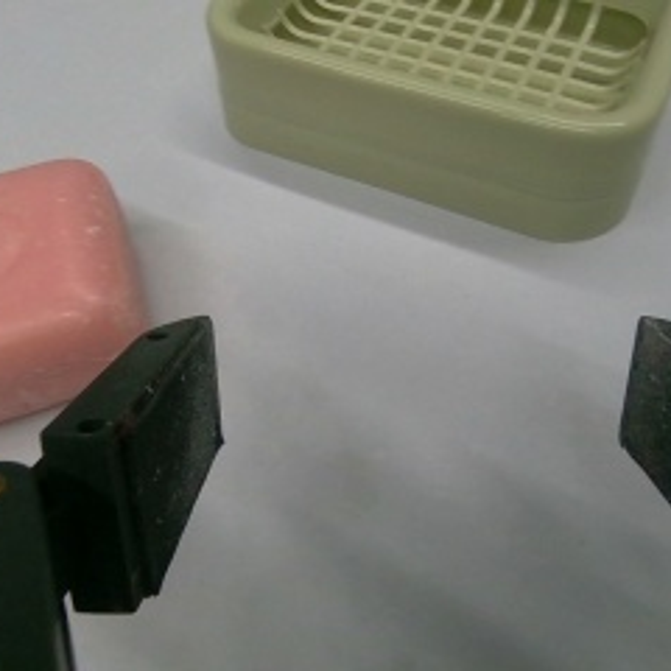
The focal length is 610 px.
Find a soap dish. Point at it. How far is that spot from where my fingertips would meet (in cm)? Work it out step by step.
Where the fingertips would meet: pixel (419, 370), depth: about 11.2 cm
Soap dish: pixel (476, 104), depth: about 13.7 cm
Ahead = object depth - fingertip depth = 13.7 - 11.2 = 2.5 cm
Right of the fingertips: about 1.5 cm
Down from the fingertips: about -5.9 cm
Total distance = sqrt(ahead^2 + right^2 + down^2) = sqrt(2.5^2 + 1.5^2 + (-5.9)^2) = 6.6 cm
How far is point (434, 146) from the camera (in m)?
0.149
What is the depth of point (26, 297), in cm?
11.9
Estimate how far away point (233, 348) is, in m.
0.142
